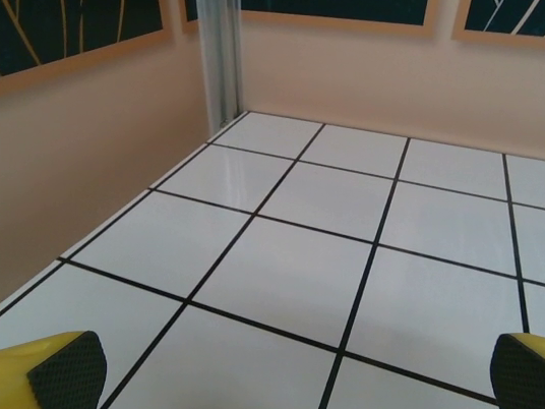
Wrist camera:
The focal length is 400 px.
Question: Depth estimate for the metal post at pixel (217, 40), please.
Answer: roughly 48.3 centimetres

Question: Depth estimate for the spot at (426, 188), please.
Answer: roughly 36.7 centimetres

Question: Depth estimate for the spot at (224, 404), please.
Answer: roughly 20.3 centimetres

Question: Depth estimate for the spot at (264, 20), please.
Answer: roughly 48.8 centimetres

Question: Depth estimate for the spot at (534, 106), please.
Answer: roughly 41.3 centimetres

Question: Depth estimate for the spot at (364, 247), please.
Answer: roughly 30.0 centimetres

